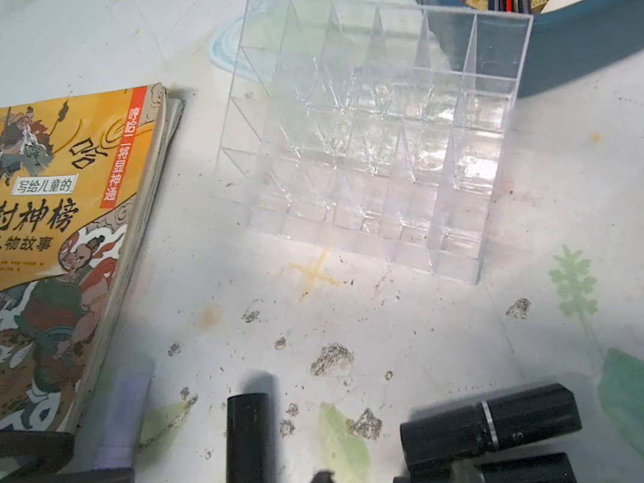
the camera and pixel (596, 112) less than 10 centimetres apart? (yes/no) no
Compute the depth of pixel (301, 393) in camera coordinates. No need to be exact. ~21 centimetres
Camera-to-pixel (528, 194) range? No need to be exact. ~21 centimetres
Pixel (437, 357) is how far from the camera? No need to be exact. ~20 centimetres
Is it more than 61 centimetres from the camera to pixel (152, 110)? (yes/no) no
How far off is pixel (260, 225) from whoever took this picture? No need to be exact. ~26 centimetres
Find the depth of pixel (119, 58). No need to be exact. ~36 centimetres
